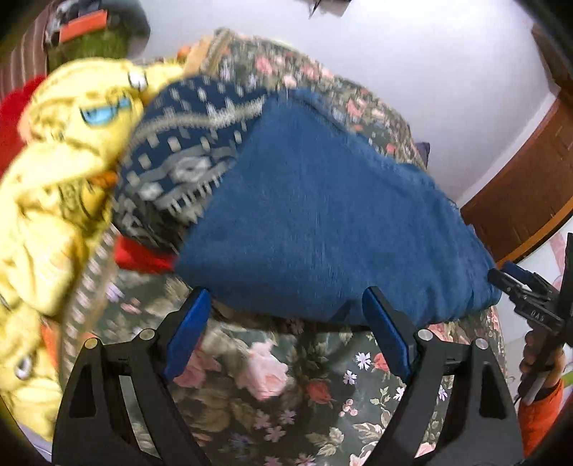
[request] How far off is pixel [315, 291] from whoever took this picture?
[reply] 12.1 centimeters.
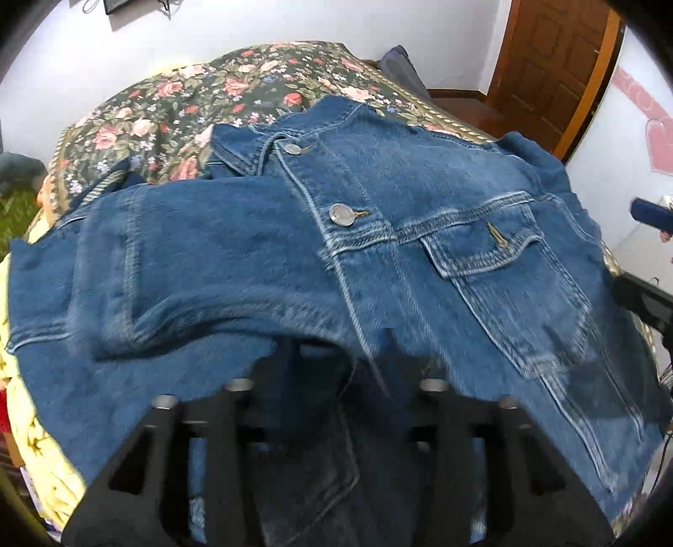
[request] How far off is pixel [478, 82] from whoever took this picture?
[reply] 140.5 centimeters.
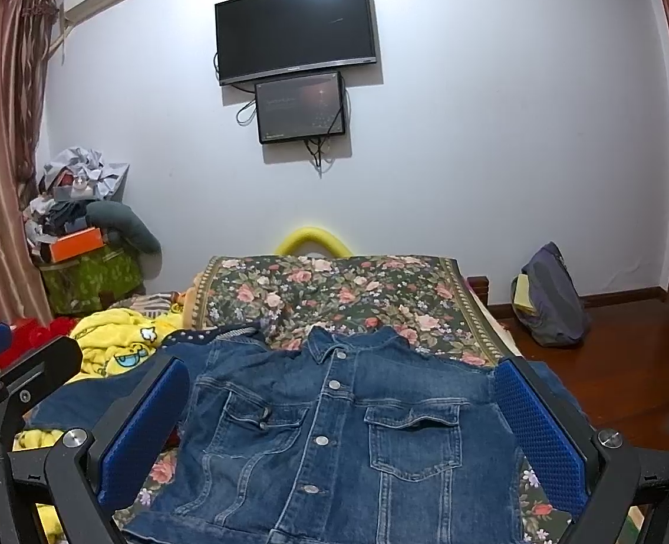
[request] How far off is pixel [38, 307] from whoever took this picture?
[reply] 146.3 centimeters.
